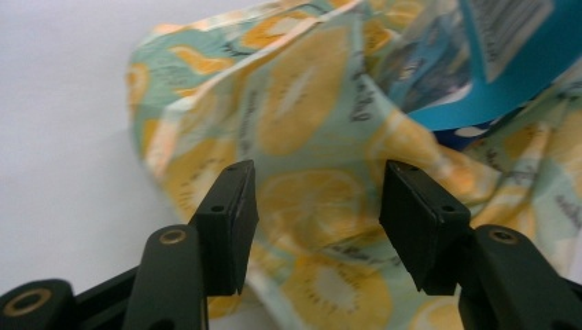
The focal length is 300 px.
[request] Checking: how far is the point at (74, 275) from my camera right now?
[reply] 15cm
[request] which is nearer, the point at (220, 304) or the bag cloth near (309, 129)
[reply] The bag cloth near (309, 129)
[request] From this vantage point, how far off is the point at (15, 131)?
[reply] 17cm
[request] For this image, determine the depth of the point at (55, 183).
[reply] 17cm
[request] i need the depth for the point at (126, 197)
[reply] 18cm
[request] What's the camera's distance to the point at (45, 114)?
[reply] 18cm
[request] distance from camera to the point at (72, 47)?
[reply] 20cm
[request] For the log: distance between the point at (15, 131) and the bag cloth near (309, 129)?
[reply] 17cm
